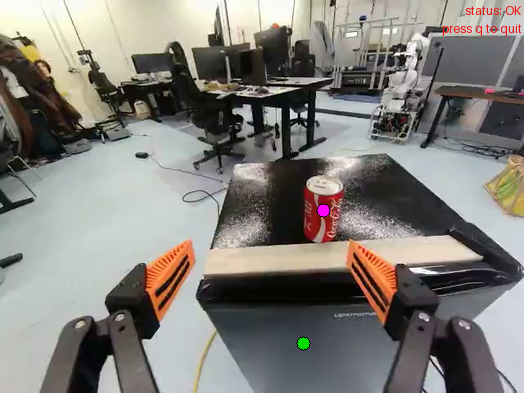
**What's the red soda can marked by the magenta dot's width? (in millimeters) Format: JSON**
{"result_mm": 56}

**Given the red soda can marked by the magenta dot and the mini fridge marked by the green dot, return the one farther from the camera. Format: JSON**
{"result": "mini fridge"}

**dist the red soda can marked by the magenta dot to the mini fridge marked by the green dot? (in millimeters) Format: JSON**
{"result_mm": 267}

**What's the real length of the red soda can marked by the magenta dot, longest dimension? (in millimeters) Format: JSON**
{"result_mm": 113}

